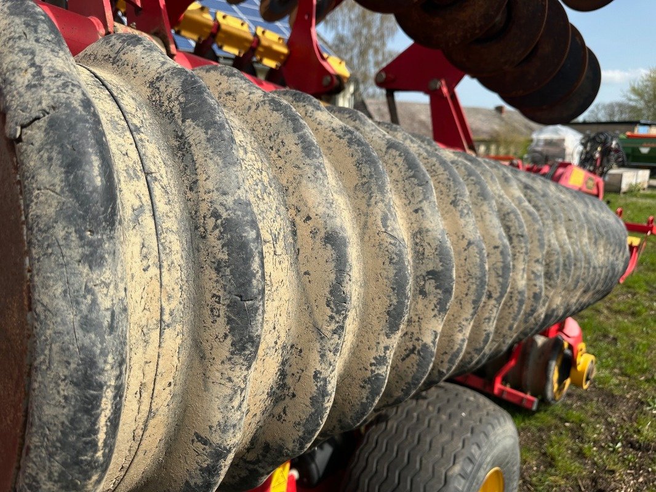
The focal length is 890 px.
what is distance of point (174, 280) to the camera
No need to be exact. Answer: Around 7 feet.
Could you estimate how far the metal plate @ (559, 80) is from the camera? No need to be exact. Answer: That's 12 feet.
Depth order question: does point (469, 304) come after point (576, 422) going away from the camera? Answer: no
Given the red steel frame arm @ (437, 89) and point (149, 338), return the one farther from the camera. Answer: That's the red steel frame arm @ (437, 89).
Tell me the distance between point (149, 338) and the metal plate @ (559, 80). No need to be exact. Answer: 7 feet
